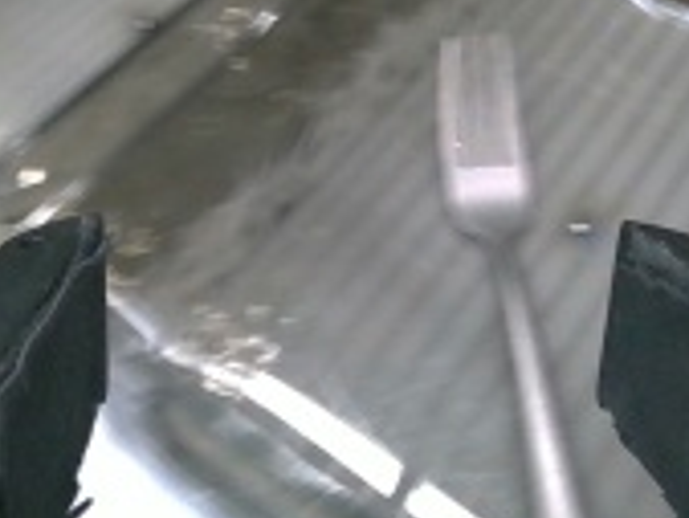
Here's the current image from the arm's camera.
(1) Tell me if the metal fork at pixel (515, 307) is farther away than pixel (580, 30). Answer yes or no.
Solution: no
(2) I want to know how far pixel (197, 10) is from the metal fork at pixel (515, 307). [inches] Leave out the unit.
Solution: 4.6
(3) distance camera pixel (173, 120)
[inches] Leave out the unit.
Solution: 8.6
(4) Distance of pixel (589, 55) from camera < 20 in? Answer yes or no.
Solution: yes
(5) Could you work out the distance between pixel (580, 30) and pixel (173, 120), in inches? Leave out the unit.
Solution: 6.5
